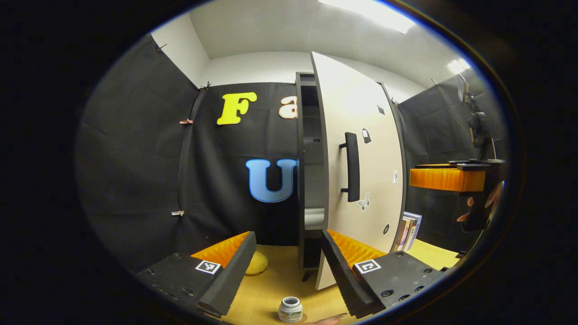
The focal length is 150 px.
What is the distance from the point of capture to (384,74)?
44.55 inches

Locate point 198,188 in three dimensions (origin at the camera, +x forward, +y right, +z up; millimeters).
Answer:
(847, -620, -184)

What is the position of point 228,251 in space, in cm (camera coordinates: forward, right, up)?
(9.8, -5.3, -8.7)

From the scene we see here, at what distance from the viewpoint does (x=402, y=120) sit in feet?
3.60

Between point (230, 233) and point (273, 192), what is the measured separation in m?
0.44

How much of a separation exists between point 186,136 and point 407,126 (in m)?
1.99

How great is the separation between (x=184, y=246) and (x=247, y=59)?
2.02 meters

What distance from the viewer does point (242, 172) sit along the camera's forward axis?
0.90 meters

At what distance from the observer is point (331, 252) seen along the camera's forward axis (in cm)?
11.2

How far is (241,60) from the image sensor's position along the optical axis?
1.15 m

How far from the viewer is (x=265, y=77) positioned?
110.2cm

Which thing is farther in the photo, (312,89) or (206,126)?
(206,126)

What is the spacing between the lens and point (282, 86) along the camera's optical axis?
1.04 meters

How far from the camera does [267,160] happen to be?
36.31 inches

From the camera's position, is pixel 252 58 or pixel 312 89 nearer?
pixel 312 89

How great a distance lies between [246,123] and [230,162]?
0.33m
